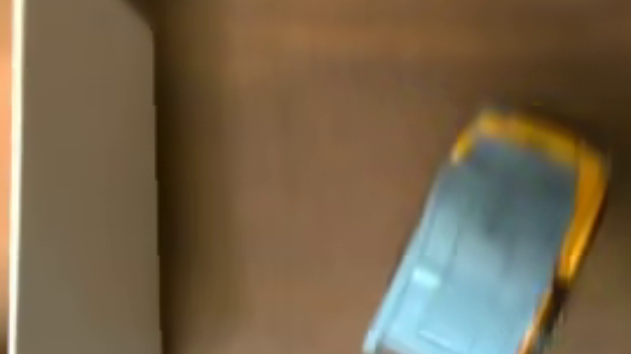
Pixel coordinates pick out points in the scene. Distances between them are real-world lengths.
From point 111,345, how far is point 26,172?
7.6 centimetres

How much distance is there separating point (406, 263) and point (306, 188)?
95 millimetres

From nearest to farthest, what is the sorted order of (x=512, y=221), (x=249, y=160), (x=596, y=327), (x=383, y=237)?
(x=512, y=221) < (x=596, y=327) < (x=383, y=237) < (x=249, y=160)

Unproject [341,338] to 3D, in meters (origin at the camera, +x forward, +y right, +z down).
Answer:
(0.309, 0.011, 0.066)

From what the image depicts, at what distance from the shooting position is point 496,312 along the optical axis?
0.234 m

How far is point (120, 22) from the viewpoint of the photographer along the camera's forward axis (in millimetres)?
337

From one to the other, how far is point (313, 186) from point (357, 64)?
0.190 feet

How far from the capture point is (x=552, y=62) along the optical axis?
1.043 ft

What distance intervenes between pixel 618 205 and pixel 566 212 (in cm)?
8.0

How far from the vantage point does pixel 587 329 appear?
286 millimetres

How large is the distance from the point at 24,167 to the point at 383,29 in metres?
0.165

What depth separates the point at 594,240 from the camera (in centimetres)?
29.3

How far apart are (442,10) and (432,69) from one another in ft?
0.091

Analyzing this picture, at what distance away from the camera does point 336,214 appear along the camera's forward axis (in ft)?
1.061

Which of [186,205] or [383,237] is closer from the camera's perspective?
[383,237]

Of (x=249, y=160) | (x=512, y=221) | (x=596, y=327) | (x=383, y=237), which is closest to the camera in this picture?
(x=512, y=221)

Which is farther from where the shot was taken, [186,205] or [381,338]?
[186,205]

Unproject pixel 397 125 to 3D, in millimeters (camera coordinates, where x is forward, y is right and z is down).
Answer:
(327, 36, -22)

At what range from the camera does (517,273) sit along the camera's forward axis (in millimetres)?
232

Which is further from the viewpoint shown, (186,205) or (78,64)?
(186,205)

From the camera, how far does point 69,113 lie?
0.925ft

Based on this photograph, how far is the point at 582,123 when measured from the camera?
308 millimetres

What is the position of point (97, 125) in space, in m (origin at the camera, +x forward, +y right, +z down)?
(0.300, -0.083, -0.019)
